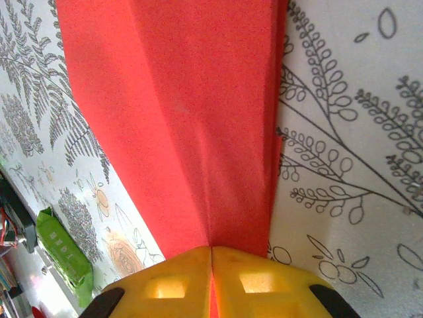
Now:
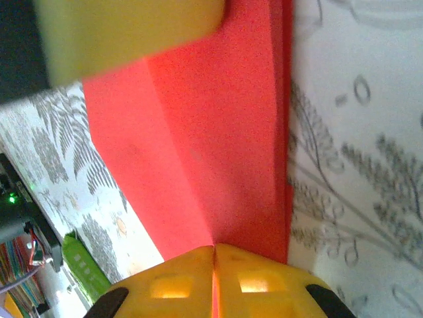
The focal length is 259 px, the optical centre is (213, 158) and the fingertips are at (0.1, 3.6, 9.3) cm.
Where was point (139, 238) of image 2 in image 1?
[122, 210]
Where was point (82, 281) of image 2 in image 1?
[58, 259]
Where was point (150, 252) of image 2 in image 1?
[134, 224]
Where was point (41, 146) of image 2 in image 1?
[12, 116]
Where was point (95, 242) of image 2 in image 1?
[73, 219]
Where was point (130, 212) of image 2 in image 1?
[112, 182]
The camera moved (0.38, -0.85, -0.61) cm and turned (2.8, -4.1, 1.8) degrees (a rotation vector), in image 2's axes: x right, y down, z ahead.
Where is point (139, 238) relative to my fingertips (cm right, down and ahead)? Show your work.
In image 1: (122, 210)
Lens distortion: small
Corrected for the turn = (122, 210) rotated by (-2.8, 4.1, -1.8) degrees = (143, 225)
Shift in y = 225 - 238 = -13 px
Pixels from centre = 225 - 158 = 67 px
Depth = (focal length * move down - pixels from centre * move ahead) / shift = (259 * (-0.85) - 67 * (-0.61)) / (-13) = (-220.15 - (-40.87)) / (-13) = -179.28 / (-13) = 13.8 cm
Right of the camera = (x - centre x) * depth / focal length = (139 - 213) * 13.8 / 259 = -3.9 cm
Down from the camera = (y - centre y) * depth / focal length = (238 - 158) * 13.8 / 259 = 4.3 cm
Offset = (right, down, depth) - fingertips = (-3.9, 4.3, 13.8) - (0.1, 3.6, 9.3) = (-4.0, 0.7, 4.5) cm
If I closed now, would that point be between the fingertips? no
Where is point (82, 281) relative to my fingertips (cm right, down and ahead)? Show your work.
In image 1: (58, 259)
Lens distortion: small
Corrected for the turn = (58, 259) rotated by (-2.8, 4.1, -1.8) degrees = (83, 274)
Shift in y = 274 - 281 = -7 px, too small to triangulate
Estimated depth: about 21.0 cm
Right of the camera: about -10.8 cm
Down from the camera: about 10.0 cm
Offset = (right, down, depth) - fingertips = (-10.8, 10.0, 21.0) - (0.1, 3.6, 9.3) = (-10.9, 6.4, 11.7) cm
If I closed now, would that point be between the fingertips? no
